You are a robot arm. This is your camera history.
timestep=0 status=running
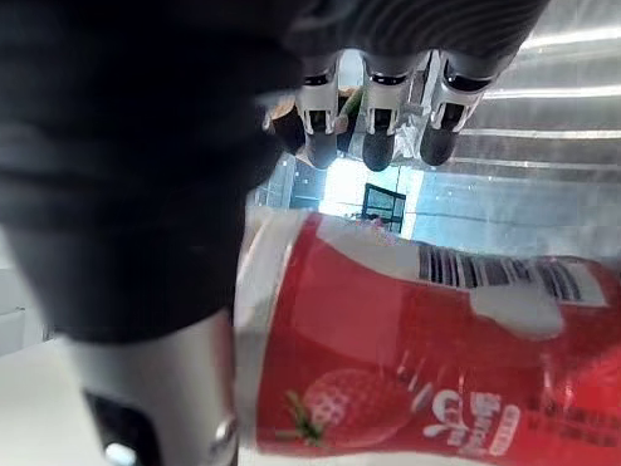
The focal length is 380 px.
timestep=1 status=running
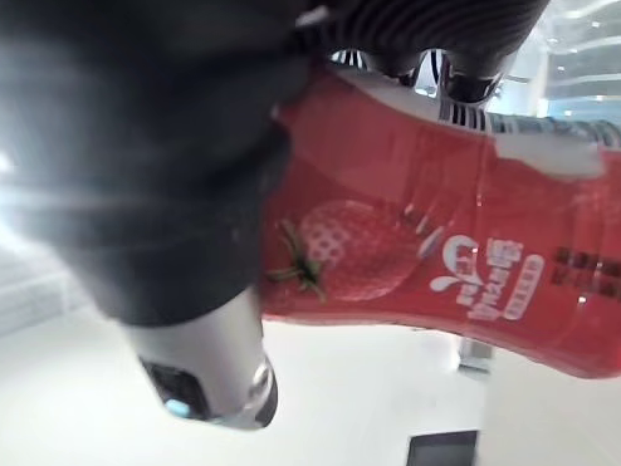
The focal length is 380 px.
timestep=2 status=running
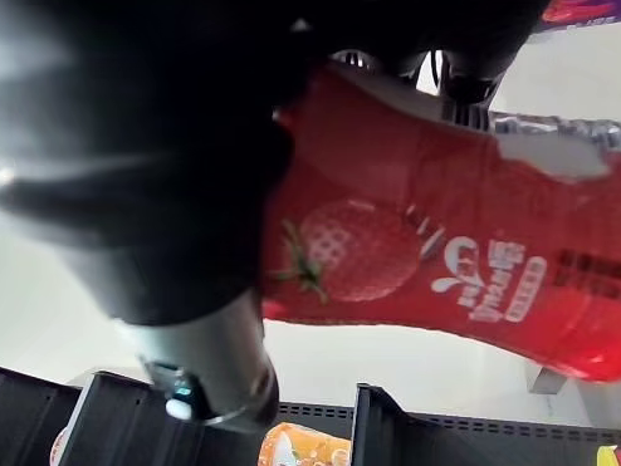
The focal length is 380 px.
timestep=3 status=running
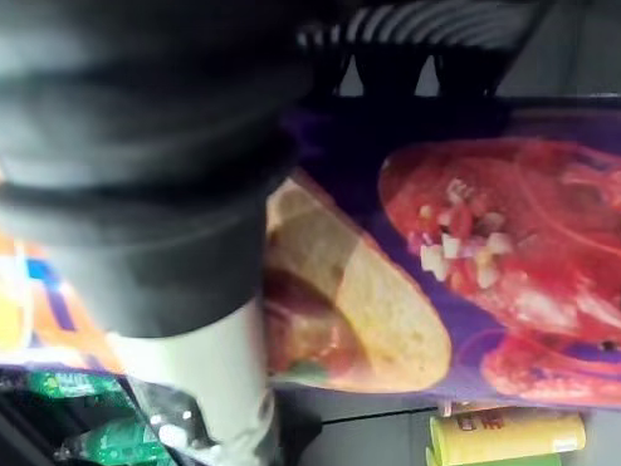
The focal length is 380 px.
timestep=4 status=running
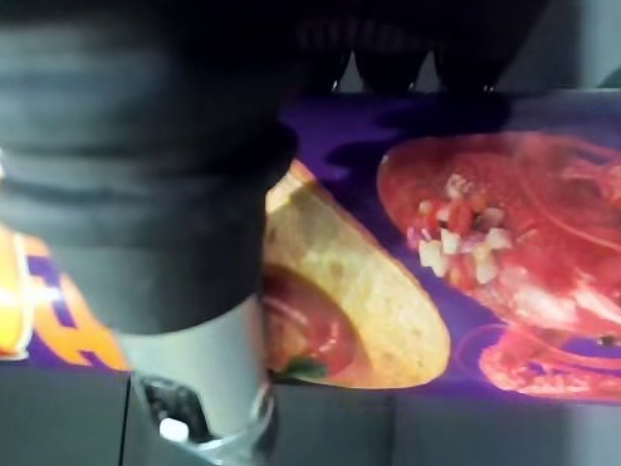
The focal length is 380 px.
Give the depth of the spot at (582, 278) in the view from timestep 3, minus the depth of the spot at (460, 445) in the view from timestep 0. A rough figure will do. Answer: -4 centimetres
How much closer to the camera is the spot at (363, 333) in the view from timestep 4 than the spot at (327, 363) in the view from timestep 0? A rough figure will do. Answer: 3 centimetres
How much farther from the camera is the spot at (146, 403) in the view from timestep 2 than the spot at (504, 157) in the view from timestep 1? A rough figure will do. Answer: 67 centimetres
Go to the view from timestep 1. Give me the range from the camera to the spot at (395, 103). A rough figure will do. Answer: 8 centimetres
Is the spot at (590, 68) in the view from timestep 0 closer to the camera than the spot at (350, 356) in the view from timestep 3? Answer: no
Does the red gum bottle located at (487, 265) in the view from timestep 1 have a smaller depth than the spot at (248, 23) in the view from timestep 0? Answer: no
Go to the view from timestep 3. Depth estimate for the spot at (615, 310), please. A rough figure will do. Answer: 7 centimetres
